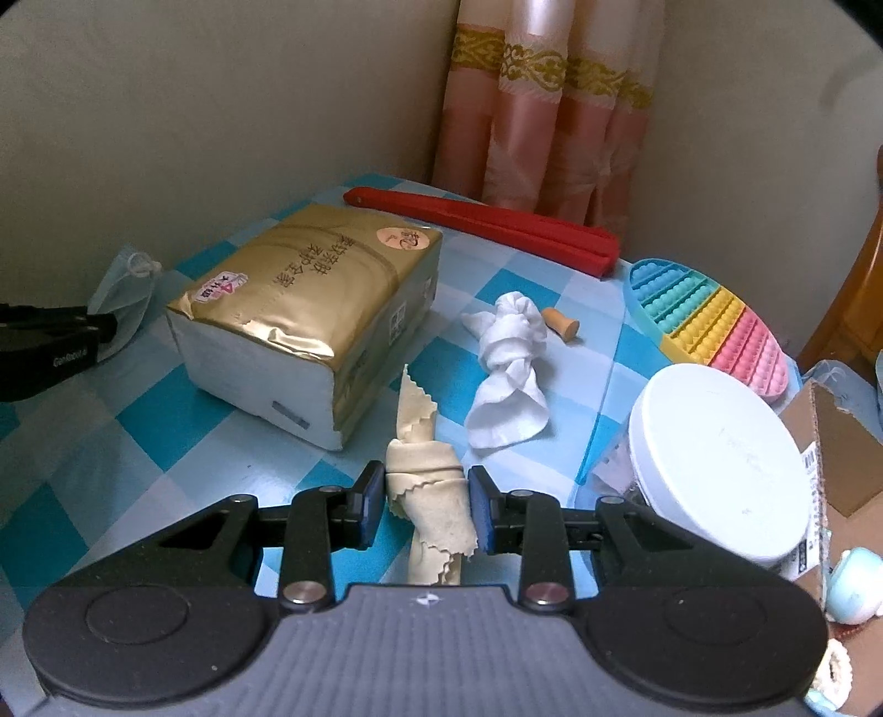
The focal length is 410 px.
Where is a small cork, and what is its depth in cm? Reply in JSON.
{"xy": [560, 326], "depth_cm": 26.7}
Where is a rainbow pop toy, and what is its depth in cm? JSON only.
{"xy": [712, 317], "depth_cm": 31.8}
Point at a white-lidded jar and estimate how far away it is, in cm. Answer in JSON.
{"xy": [723, 464], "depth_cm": 12.1}
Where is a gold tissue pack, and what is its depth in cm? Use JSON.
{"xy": [315, 315], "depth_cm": 16.1}
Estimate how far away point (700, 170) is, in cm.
73.1
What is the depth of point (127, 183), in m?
0.20
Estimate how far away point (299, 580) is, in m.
0.07
